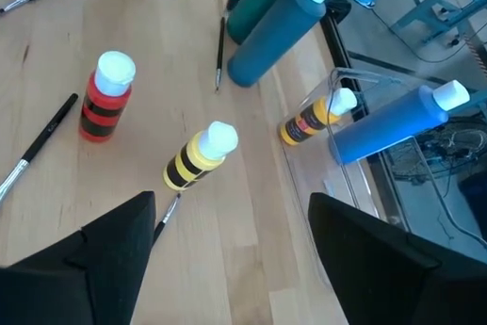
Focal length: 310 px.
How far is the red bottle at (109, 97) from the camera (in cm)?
22.9
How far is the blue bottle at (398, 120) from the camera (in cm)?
38.5
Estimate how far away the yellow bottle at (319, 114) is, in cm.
37.6
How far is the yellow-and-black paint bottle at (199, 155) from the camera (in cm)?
26.0
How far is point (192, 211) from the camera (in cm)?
31.4
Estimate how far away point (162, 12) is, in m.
0.409
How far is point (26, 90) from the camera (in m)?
0.286
